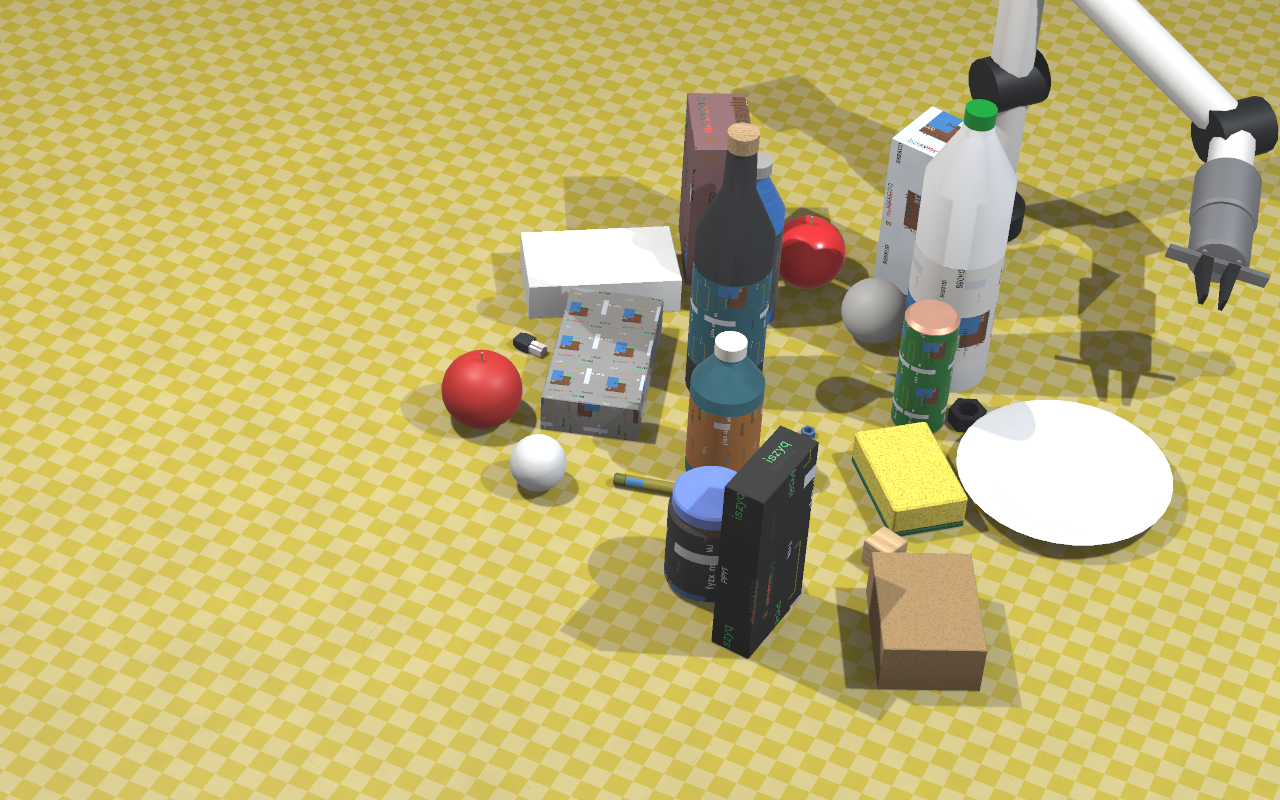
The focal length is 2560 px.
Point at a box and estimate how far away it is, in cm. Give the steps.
Location: (925, 621)
Opposite edges: (870, 621), (981, 621)
Size in pixels = 981 - 870 = 111 px
Physical size ~ 9.7 cm
Depth = focal length * physical size / size in pixels = 2560 * 9.7 / 111 = 223.7 cm
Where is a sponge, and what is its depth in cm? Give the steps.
Location: (909, 479)
Opposite edges: (871, 498), (946, 460)
Size in pixels = sqrt((946 - 871)**2 + (498 - 460)**2) = 84 px
Physical size ~ 8.1 cm
Depth = focal length * physical size / size in pixels = 2560 * 8.1 / 84 = 246.9 cm
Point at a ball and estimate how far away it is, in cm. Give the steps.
Location: (538, 462)
Opposite edges: (510, 462), (566, 462)
Size in pixels = 566 - 510 = 56 px
Physical size ~ 5.2 cm
Depth = focal length * physical size / size in pixels = 2560 * 5.2 / 56 = 237.7 cm
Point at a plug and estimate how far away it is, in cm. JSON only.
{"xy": [529, 344], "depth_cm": 256.8}
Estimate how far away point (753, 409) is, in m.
2.38
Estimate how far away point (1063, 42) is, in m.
3.05
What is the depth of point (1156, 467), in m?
2.46
